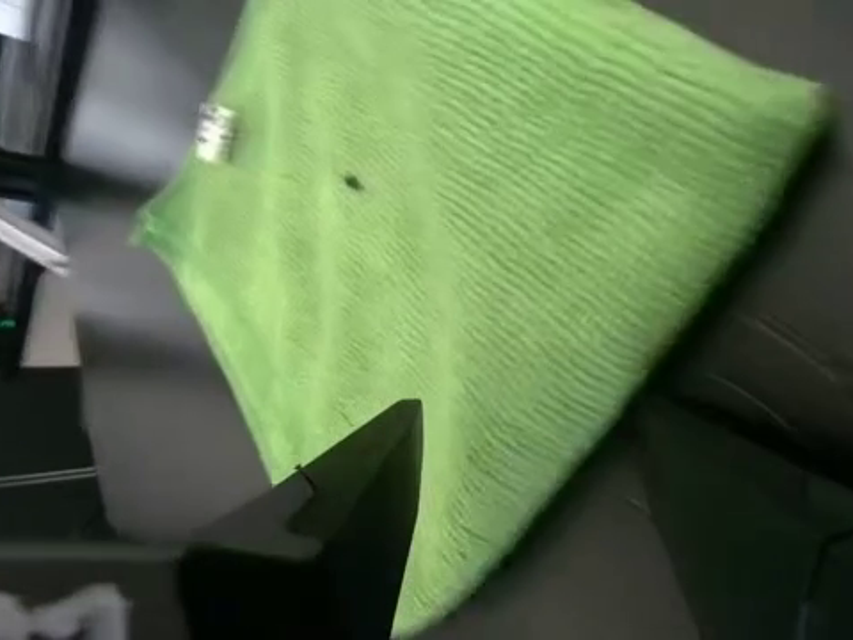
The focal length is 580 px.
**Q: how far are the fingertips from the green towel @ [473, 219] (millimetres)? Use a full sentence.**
The gap from the gripper tips to the green towel @ [473, 219] is around 52 mm.

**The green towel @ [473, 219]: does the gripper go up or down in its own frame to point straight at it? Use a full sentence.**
For pointing at the green towel @ [473, 219], the required vertical shift in gripper coordinates is up.

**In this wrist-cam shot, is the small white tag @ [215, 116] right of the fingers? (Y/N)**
N

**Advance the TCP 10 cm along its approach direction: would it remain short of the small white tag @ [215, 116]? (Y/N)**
Y

